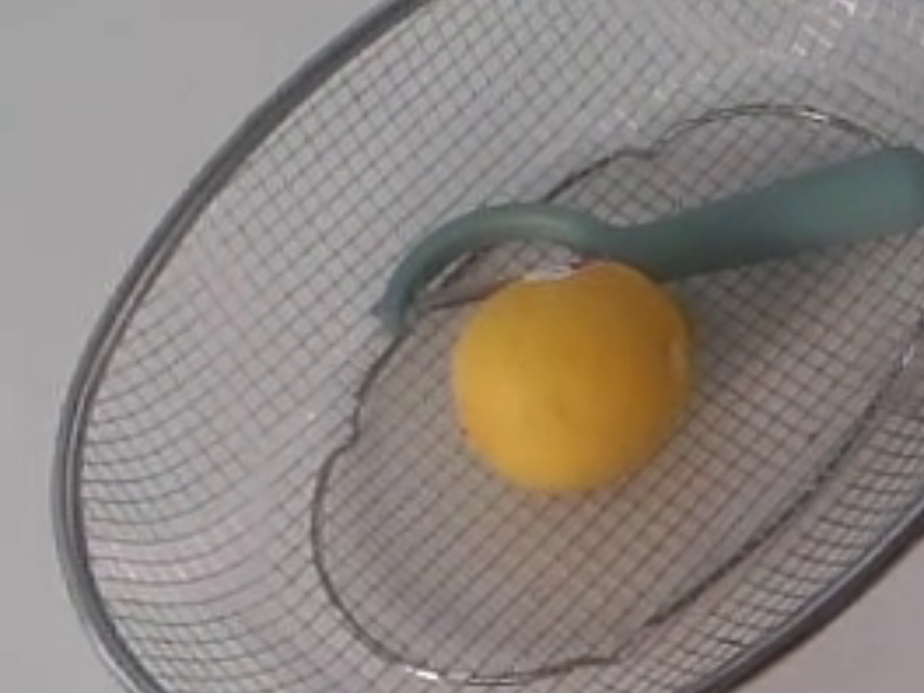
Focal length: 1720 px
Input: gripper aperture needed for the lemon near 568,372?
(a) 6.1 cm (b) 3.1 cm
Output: a
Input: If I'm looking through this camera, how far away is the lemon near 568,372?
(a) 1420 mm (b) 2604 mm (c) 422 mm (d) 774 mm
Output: c
